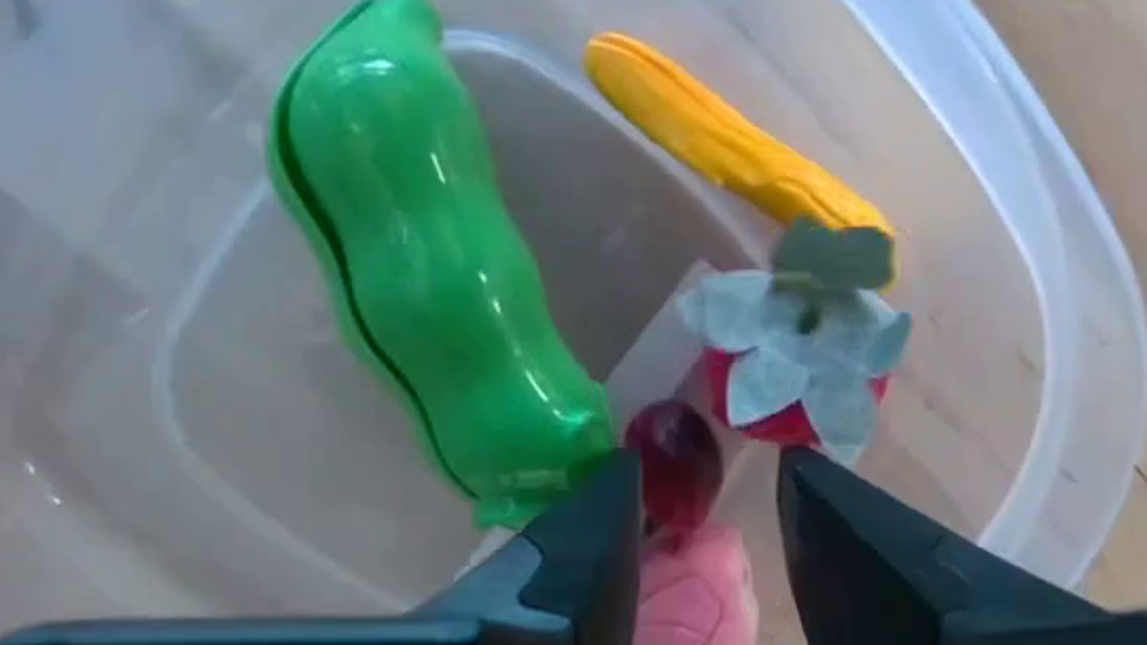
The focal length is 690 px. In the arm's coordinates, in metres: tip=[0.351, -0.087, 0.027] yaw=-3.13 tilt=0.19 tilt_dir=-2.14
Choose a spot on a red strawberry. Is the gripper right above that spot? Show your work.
Red strawberry: pixel (671, 436)
Where the gripper would land: (711, 464)
Error right in the picture ≈ -0.007 m
Error up in the picture ≈ 0.004 m
Picture right, in the arm's axes = (cos(yaw), sin(yaw)) = (cos(-3.13), sin(-3.13)) = (-1.000, -0.012)
Picture up, in the arm's axes = (-sin(yaw), cos(yaw)) = (0.012, -1.000)
Move = error right × picture right + error up × picture up = -0.007 × (-1.000, -0.012) + 0.004 × (0.012, -1.000) = (0.007, -0.004) m
New position = tip + move = (0.351, -0.087) + (0.007, -0.004) = (0.358, -0.091) m
Length of the move = √(0.007² + (-0.004)²) = 0.008 m
Lined up (within 0.02 m)? 0.008 < 0.02, so yes
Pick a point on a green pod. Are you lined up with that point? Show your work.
Green pod: pixel (378, 145)
Where the gripper would land: (711, 464)
Error right in the picture ≈ -0.046 m
Error up in the picture ≈ 0.050 m
Picture right, in the arm's axes = (cos(yaw), sin(yaw)) = (cos(-3.13), sin(-3.13)) = (-1.000, -0.012)
Picture up, in the arm's axes = (-sin(yaw), cos(yaw)) = (0.012, -1.000)
Move = error right × picture right + error up × picture up = -0.046 × (-1.000, -0.012) + 0.050 × (0.012, -1.000) = (0.047, -0.049) m
New position = tip + move = (0.351, -0.087) + (0.047, -0.049) = (0.398, -0.136) m
Length of the move = √(0.047² + (-0.049)²) = 0.068 m
Lined up (within 0.02 m)? 0.068 ≥ 0.02, so no
